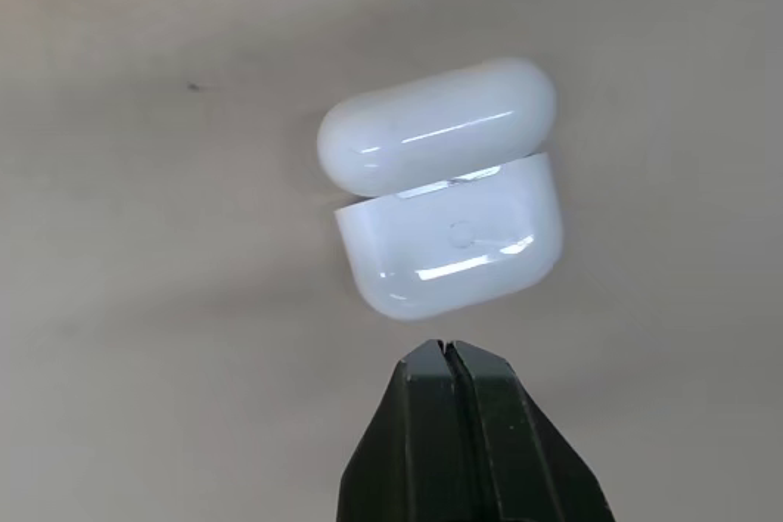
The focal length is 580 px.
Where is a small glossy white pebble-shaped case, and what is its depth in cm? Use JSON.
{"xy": [457, 232], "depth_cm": 12.4}
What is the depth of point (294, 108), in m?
0.14
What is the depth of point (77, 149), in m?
0.13
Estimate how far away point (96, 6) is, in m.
0.13
